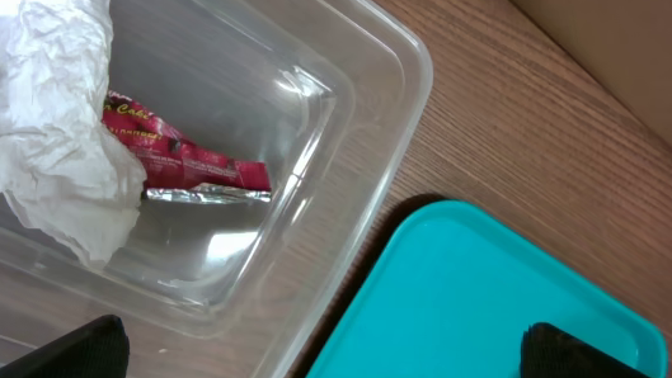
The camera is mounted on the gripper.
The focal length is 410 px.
Prompt: Suppose the fingertips of the gripper sit at the origin. Along the camera axes, x forward, y right, z up, where is the red sauce packet, in millimetres?
Response: 123, -69, 42

